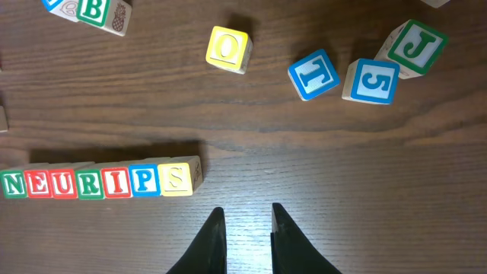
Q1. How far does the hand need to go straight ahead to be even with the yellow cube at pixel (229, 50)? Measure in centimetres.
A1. Roughly 13.7 cm.

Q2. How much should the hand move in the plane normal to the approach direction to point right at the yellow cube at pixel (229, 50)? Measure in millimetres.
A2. Left: 10 mm, up: 51 mm.

